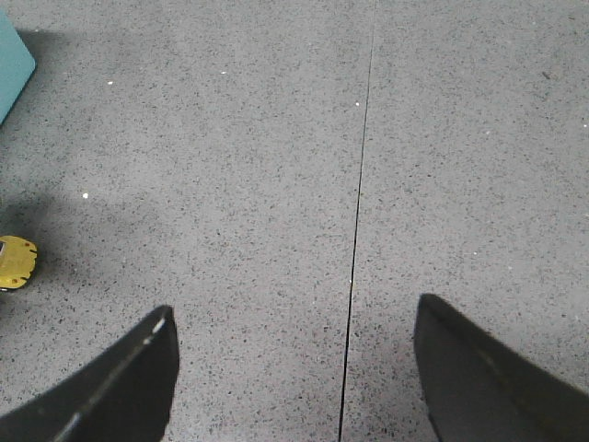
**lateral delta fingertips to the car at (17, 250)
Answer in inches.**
9.2 inches to the left.

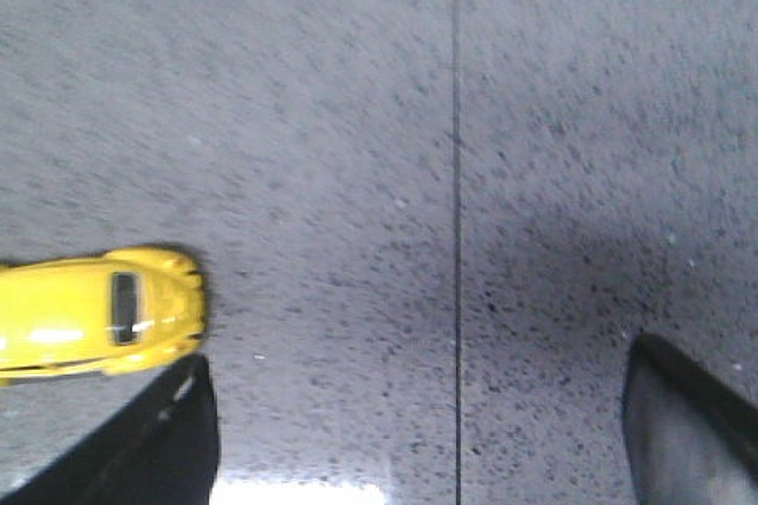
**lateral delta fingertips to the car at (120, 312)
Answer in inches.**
4.3 inches to the left.

